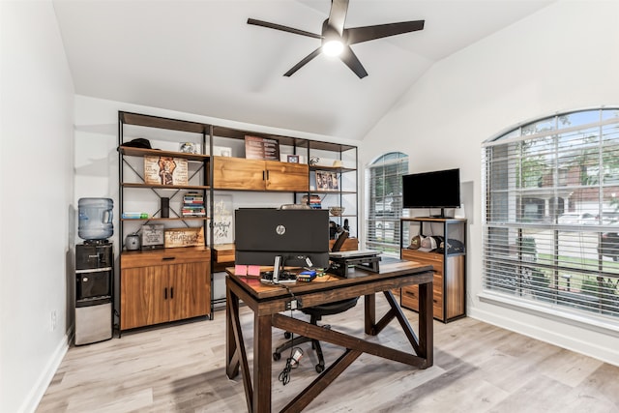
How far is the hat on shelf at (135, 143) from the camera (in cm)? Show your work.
Opposite edges: (122, 144), (151, 146)
True size ≈ 32.9 cm
Size in the image = sqrt((151 - 122)^2 + (146 - 144)^2) = 29 px
Focal length ≈ 290 px
Distance = focal length * true size / size in the image = 290 * 32.9 / 29 = 329.0 cm
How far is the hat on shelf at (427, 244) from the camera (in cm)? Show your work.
Opposite edges: (419, 244), (437, 244)
True size ≈ 21.5 cm
Size in the image = 437 - 419 = 18 px
Distance = focal length * true size / size in the image = 290 * 21.5 / 18 = 346.4 cm
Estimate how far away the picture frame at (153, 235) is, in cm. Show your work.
Opposite edges: (151, 223), (151, 248)
True size ≈ 30.0 cm
Size in the image = 248 - 223 = 25 px
Distance = focal length * true size / size in the image = 290 * 30.0 / 25 = 348.0 cm
